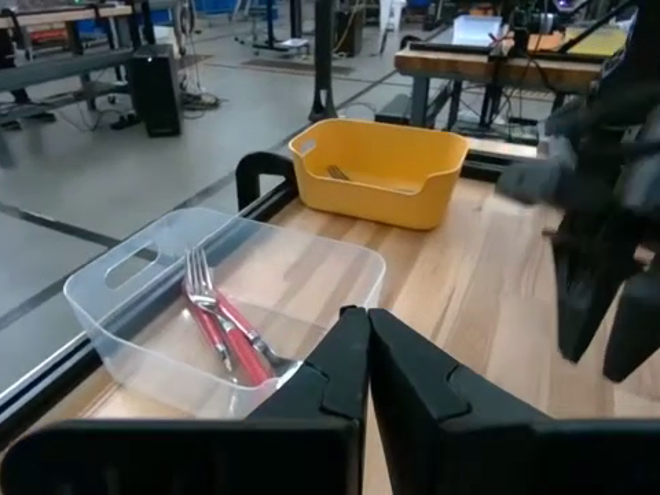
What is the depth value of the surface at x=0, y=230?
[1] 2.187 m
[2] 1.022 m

1

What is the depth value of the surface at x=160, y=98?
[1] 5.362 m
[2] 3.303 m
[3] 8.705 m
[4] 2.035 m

2

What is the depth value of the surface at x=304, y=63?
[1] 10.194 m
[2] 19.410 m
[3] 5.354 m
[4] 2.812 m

3

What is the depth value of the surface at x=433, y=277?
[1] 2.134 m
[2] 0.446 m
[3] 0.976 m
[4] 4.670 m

2

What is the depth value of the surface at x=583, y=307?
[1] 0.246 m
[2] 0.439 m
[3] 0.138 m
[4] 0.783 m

1

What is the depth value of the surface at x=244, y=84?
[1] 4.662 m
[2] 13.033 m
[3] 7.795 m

1

